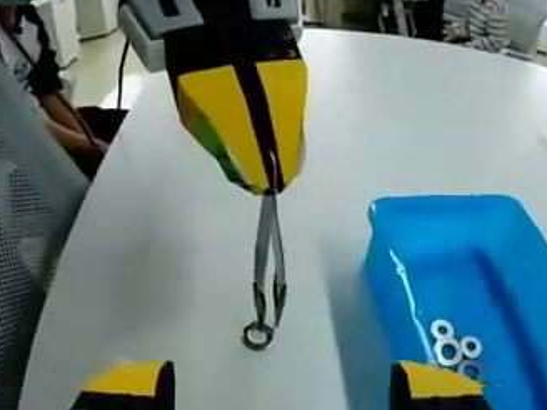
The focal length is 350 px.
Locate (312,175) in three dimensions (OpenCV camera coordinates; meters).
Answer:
(0.035, -0.026, 0.315)

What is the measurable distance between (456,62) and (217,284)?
0.684m

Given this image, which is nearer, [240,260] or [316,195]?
[240,260]

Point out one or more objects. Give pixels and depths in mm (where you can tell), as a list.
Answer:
- container (534, 284): 186 mm
- tweezers (269, 259)

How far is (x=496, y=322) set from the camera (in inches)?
7.73

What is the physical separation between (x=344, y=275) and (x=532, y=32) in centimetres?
257.4

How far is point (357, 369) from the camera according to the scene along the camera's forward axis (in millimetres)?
182

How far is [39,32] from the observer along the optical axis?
722mm

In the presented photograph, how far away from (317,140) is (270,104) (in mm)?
244

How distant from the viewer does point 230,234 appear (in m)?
0.260

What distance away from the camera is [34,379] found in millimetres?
161

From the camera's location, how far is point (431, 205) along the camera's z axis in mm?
214

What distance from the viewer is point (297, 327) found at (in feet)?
0.665

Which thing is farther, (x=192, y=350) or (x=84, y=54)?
(x=84, y=54)

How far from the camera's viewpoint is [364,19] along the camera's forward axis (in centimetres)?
240.5

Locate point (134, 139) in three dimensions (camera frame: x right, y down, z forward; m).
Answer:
(-0.152, -0.072, 0.359)

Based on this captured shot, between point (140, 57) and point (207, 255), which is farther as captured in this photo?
point (207, 255)

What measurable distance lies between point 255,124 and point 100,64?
3.261 meters
